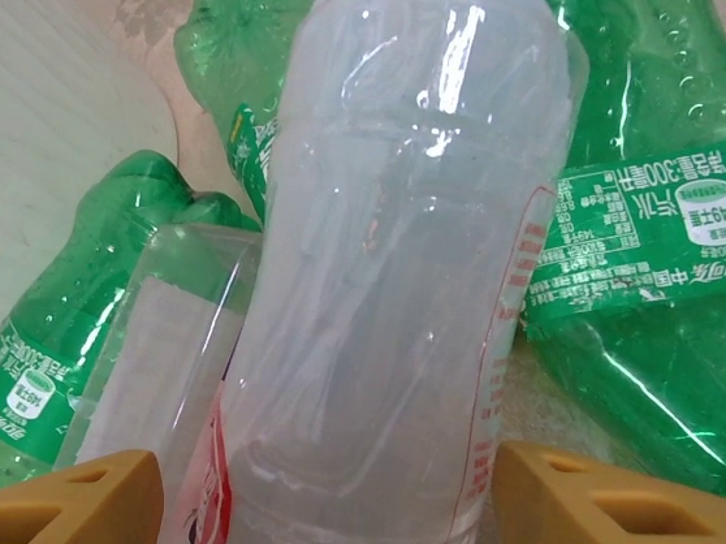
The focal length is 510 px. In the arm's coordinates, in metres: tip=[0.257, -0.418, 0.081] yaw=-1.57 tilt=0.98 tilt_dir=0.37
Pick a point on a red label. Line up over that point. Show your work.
Red label: at (215, 505)
Spot straight below the gripper: (323, 466)
Gap right in the picture ~ -0.018 m
Gap up in the picture ~ -0.007 m
Picture right, in the arm's axes = (cos(yaw), sin(yaw)) = (cos(-1.57), sin(-1.57)) = (0.001, -1.000)
Picture up, in the arm's axes = (-sin(yaw), cos(yaw)) = (1.000, 0.001)
Move = gap right * picture right + gap up * picture up = -0.018 * (0.001, -1.000) + (-0.007) * (1.000, 0.001) = (-0.007, 0.018) m
Target = tip + move = (0.257, -0.418) + (-0.007, 0.018) = (0.250, -0.400) m
Distance to move = sqrt((-0.007)**2 + 0.018**2) = 0.019 m
Lined up to begin with (within 0.02 m)? 0.019 < 0.02, so yes
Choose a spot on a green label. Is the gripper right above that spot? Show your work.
Green label: at (645, 229)
Spot straight below the gripper: (323, 466)
Gap right in the picture ~ 0.063 m
Gap up in the picture ~ 0.043 m
Picture right, in the arm's axes = (cos(yaw), sin(yaw)) = (cos(-1.57), sin(-1.57)) = (0.001, -1.000)
Picture up, in the arm's axes = (-sin(yaw), cos(yaw)) = (1.000, 0.001)
Move = gap right * picture right + gap up * picture up = 0.063 * (0.001, -1.000) + 0.043 * (1.000, 0.001) = (0.043, -0.063) m
Target = tip + move = (0.257, -0.418) + (0.043, -0.063) = (0.300, -0.481) m
Distance to move = sqrt(0.043**2 + (-0.063)**2) = 0.076 m
Lined up (within 0.02 m)? 0.076 >= 0.02, so no
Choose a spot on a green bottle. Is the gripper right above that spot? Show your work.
Green bottle: at (13, 405)
Spot straight below the gripper: (323, 466)
Gap right in the picture ~ -0.109 m
Gap up in the picture ~ 0.021 m
Picture right, in the arm's axes = (cos(yaw), sin(yaw)) = (cos(-1.57), sin(-1.57)) = (0.001, -1.000)
Picture up, in the arm's axes = (-sin(yaw), cos(yaw)) = (1.000, 0.001)
Move = gap right * picture right + gap up * picture up = -0.109 * (0.001, -1.000) + 0.021 * (1.000, 0.001) = (0.021, 0.109) m
Target = tip + move = (0.257, -0.418) + (0.021, 0.109) = (0.278, -0.309) m
Distance to move = sqrt(0.021**2 + 0.109**2) = 0.111 m
Lined up (within 0.02 m)? 0.111 >= 0.02, so no
